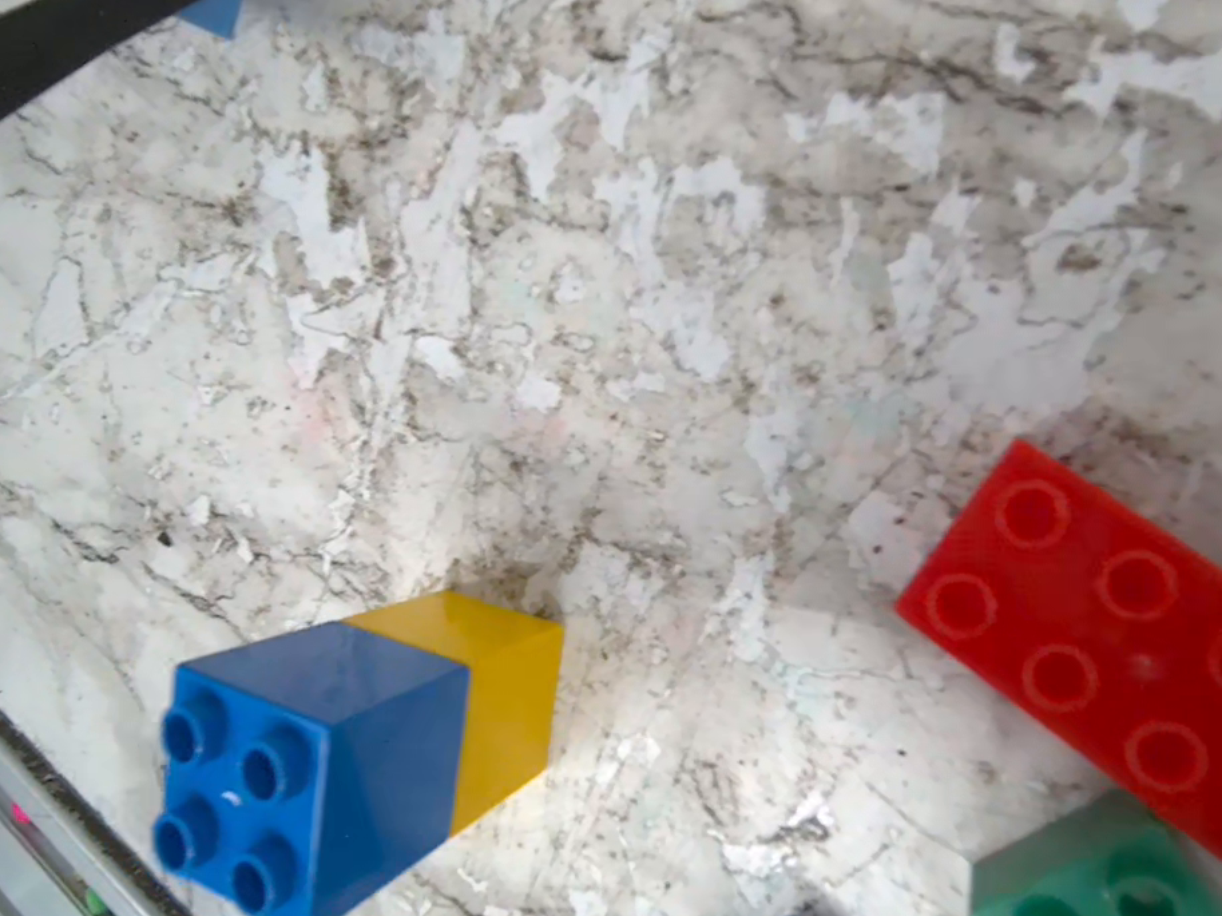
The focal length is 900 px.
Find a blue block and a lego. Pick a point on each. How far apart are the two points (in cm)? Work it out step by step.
Blue block: at (314, 722), depth ≈ 12.8 cm
Lego: at (1214, 705), depth ≈ 12.7 cm
Offset in the image plane ≈ 12.7 cm
Depth offset = 12.8 − 12.7 = 0.1 cm
Distance = √(offset in the image plane² + depth offset²) = √(12.7² + 0.1²) = 12.7 cm
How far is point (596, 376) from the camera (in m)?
0.187
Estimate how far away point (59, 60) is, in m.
0.149
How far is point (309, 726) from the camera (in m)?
0.128
